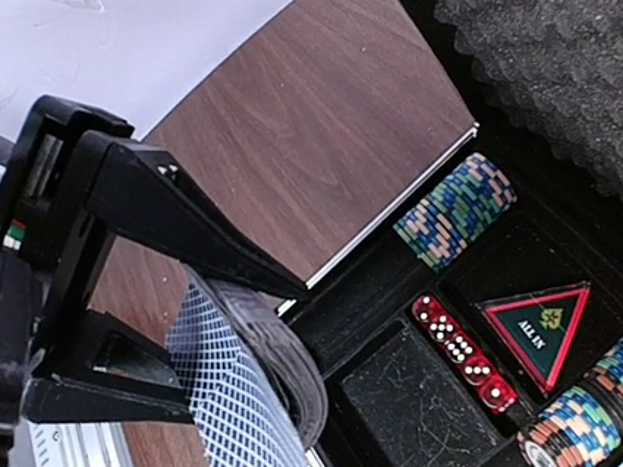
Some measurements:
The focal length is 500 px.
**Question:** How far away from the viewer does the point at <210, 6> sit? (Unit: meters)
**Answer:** It's 0.54 m away.

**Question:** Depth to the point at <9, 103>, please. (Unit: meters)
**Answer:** Its depth is about 0.51 m.

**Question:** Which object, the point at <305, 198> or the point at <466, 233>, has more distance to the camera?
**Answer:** I'd go with the point at <305, 198>.

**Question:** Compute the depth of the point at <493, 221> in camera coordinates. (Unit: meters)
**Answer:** Depth: 0.28 m.

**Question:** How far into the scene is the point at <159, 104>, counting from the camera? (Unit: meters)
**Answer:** Estimated at 0.59 m.

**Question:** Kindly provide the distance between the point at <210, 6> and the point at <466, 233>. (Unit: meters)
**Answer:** Somewhere around 0.43 m.

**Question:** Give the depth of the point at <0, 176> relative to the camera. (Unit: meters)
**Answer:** It's 0.12 m away.

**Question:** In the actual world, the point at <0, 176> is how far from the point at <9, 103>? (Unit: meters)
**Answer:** About 0.50 m apart.

